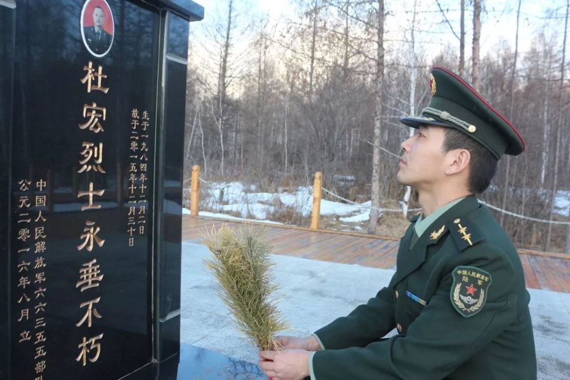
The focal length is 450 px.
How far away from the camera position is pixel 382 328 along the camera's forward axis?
73.8 inches

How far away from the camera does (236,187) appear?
14.1 meters

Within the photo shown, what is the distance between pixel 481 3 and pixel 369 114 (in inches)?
340

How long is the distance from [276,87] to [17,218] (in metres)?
20.2

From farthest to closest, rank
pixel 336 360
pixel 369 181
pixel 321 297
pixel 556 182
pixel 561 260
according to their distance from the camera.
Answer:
pixel 369 181, pixel 556 182, pixel 561 260, pixel 321 297, pixel 336 360

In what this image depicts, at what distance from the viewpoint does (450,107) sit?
1.59 metres

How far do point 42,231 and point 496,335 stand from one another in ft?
5.33

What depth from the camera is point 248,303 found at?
1.61 metres

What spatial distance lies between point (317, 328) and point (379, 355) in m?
2.23

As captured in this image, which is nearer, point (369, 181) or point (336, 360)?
point (336, 360)

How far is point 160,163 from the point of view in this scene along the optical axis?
228cm

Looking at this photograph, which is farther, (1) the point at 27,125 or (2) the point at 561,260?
(2) the point at 561,260

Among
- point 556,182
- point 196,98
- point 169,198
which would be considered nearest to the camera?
point 169,198

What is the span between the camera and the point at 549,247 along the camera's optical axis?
39.9 ft

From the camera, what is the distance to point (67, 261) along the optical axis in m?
1.84

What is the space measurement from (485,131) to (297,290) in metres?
3.25

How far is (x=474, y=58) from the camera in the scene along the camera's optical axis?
860 centimetres

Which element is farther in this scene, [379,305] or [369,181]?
[369,181]

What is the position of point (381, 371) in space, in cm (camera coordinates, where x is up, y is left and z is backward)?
(-55, -29, -137)

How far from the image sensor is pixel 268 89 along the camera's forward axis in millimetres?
21797

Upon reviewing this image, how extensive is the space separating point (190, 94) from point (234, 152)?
3.67 metres

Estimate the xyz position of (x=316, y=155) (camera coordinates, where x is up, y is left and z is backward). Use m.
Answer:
(1.33, -1.23, -17.50)

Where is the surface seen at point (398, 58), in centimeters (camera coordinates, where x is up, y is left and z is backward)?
(387, -334, -1330)
